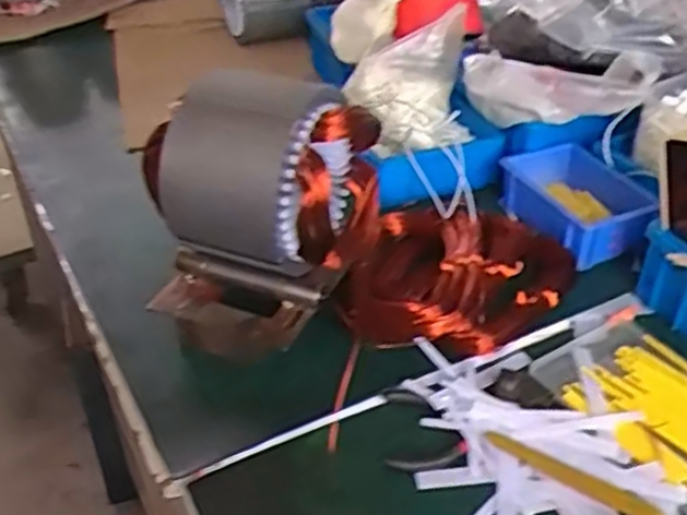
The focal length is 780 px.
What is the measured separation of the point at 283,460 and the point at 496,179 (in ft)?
1.400

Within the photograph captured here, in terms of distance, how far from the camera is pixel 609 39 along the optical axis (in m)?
0.880

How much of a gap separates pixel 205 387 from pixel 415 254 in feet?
0.810

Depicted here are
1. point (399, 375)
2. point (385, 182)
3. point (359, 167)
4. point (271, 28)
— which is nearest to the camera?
point (399, 375)

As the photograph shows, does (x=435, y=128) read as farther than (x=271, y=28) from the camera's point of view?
No

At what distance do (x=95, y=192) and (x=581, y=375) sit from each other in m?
0.548

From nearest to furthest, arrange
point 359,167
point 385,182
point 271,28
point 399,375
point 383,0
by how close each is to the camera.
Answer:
point 399,375 → point 359,167 → point 385,182 → point 383,0 → point 271,28

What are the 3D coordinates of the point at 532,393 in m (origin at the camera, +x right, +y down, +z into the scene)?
(0.149, 0.107, 0.614)

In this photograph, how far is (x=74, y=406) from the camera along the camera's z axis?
1.656 metres

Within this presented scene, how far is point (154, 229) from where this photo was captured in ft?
2.592

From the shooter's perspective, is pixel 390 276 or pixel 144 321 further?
pixel 390 276

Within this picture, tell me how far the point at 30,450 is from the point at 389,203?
3.930 ft

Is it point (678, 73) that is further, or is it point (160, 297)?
point (678, 73)

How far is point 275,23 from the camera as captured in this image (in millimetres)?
1152

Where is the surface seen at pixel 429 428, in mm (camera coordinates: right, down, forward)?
(66, 130, 595)

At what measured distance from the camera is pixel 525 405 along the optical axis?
60.7 centimetres

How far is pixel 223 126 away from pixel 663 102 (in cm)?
46.7

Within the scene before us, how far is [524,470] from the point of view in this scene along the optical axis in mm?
569

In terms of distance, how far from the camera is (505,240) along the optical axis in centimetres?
73.0

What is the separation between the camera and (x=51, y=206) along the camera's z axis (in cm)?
87.7

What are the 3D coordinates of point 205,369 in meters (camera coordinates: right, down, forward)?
(-0.112, 0.091, 0.633)

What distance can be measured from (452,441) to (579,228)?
0.835ft

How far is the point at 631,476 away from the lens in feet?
1.845
